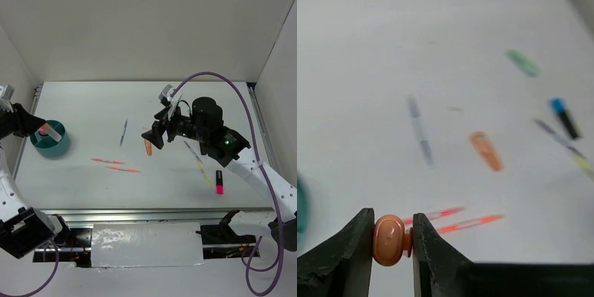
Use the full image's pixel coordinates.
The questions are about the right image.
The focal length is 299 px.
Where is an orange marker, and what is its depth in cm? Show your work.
Pixel: (388, 241)
Edges: (392, 214), (392, 265)
Span in pixels = 265 - 214 = 51 px
Actual span ≈ 2.4 cm
Depth = focal length × actual span / span in pixels = 299 × 2.4 / 51 = 14.1 cm
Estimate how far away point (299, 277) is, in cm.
6.6
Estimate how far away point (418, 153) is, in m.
0.536
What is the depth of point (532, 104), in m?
0.668
